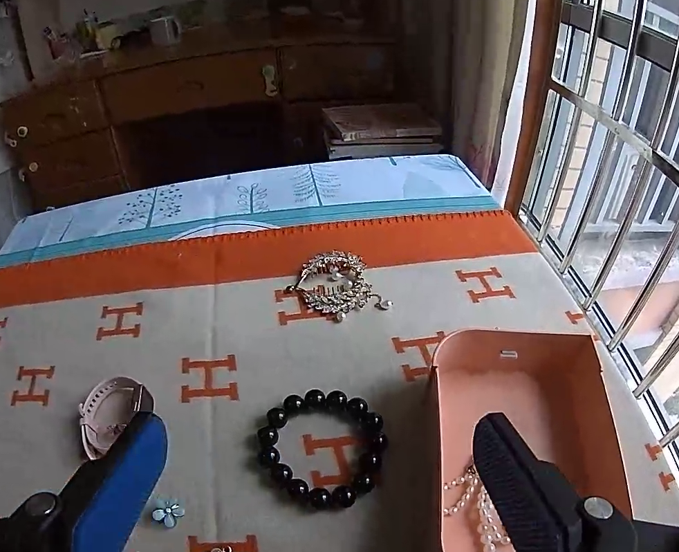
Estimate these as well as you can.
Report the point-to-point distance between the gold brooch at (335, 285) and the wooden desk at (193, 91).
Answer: That's roughly 89.9 cm.
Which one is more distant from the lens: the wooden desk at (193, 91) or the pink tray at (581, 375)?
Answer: The wooden desk, I'd say.
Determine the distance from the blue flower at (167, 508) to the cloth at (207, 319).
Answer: 17.5 cm
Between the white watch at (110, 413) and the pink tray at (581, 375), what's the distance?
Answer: Best guess: 36.9 cm.
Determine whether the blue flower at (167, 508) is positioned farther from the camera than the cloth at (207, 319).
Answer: no
